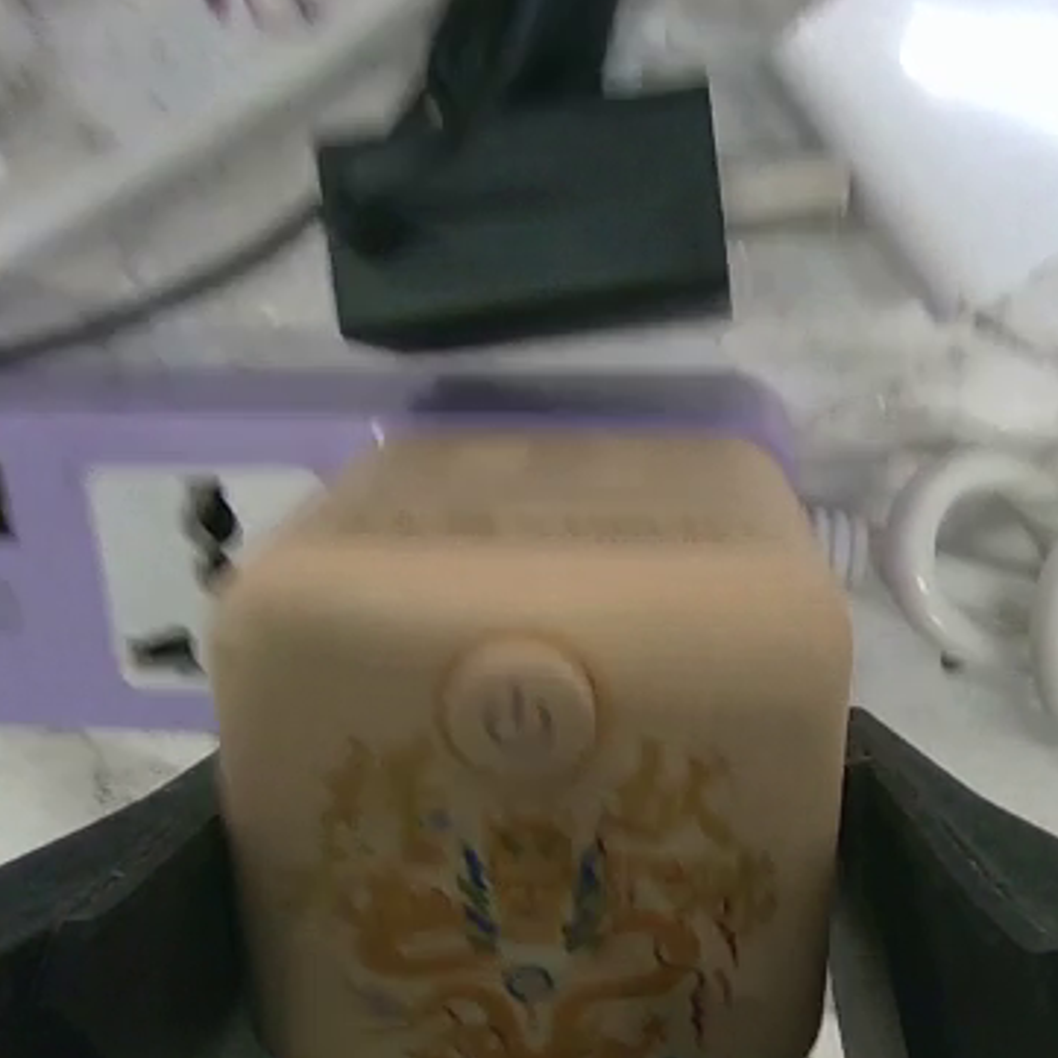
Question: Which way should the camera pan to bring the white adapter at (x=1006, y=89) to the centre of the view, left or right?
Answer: right

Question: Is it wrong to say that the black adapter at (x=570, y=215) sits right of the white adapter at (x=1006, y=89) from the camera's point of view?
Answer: yes

